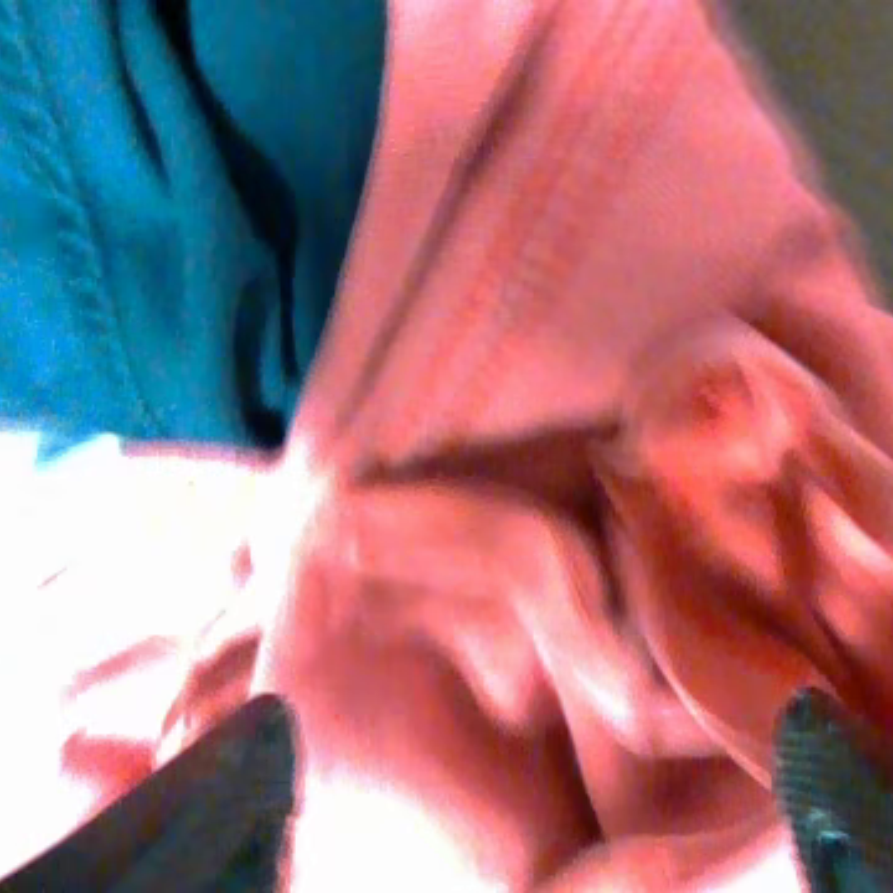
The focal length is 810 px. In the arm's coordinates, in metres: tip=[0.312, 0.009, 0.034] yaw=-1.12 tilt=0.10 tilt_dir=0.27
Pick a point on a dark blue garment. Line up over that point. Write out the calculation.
Dark blue garment: pixel (50, 177)
Spot straight below the gripper: (531, 654)
Error right in the picture ~ -0.048 m
Error up in the picture ~ 0.061 m
Picture right, in the arm's axes = (cos(yaw), sin(yaw)) = (cos(-1.12), sin(-1.12)) = (0.436, -0.900)
Picture up, in the arm's axes = (-sin(yaw), cos(yaw)) = (0.900, 0.436)
Move = error right * picture right + error up * picture up = -0.048 * (0.436, -0.900) + 0.061 * (0.900, 0.436) = (0.034, 0.070) m
New position = tip + move = (0.312, 0.009) + (0.034, 0.070) = (0.346, 0.079) m
Distance to move = sqrt(0.034**2 + 0.070**2) = 0.078 m
Lined up before moving (within 0.02 m)? 0.078 >= 0.02, so no
